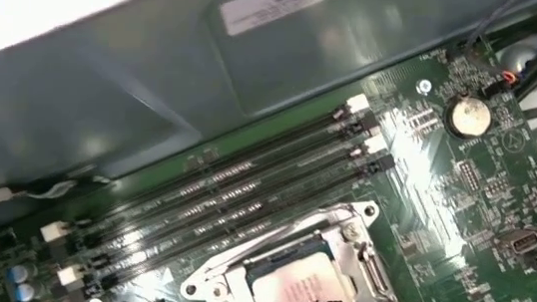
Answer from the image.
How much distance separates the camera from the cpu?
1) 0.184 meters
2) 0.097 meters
1)
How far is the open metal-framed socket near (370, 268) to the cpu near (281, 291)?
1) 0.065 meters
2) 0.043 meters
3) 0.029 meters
2)
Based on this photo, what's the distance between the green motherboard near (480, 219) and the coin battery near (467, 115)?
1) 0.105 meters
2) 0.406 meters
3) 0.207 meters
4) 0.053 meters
4)
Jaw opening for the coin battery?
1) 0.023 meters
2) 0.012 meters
1)
